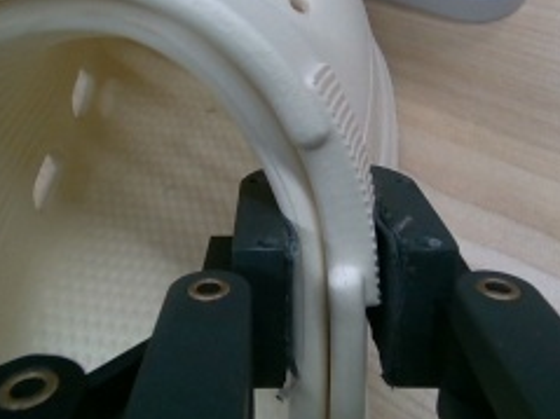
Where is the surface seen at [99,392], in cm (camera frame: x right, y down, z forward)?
(-2.2, 2.2, 6.4)

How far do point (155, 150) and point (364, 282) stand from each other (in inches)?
4.90

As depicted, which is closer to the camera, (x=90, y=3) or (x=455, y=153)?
(x=90, y=3)

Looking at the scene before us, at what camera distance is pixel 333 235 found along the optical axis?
8.0cm

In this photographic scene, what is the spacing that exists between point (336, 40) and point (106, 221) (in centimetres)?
10.2

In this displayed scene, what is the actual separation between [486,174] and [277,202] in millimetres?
109

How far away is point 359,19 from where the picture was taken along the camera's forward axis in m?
0.14

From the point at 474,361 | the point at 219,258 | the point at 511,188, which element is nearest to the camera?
the point at 474,361

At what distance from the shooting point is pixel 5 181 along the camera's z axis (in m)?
0.12

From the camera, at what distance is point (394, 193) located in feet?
0.30

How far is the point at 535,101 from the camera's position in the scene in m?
0.18

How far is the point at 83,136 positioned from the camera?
17.2 centimetres

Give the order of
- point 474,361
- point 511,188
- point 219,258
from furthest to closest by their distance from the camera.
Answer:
point 511,188 > point 219,258 > point 474,361

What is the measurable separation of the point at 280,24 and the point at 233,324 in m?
0.04

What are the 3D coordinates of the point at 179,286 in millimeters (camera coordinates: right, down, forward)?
(-14, 11, 73)

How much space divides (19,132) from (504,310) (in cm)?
11.5

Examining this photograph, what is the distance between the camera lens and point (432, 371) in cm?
8.0

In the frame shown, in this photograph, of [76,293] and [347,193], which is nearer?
[347,193]

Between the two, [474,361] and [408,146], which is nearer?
[474,361]

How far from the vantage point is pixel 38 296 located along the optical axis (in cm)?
15.6

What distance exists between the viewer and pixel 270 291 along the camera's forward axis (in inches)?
3.04

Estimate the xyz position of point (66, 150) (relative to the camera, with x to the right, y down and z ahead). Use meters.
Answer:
(-0.069, -0.019, 0.164)
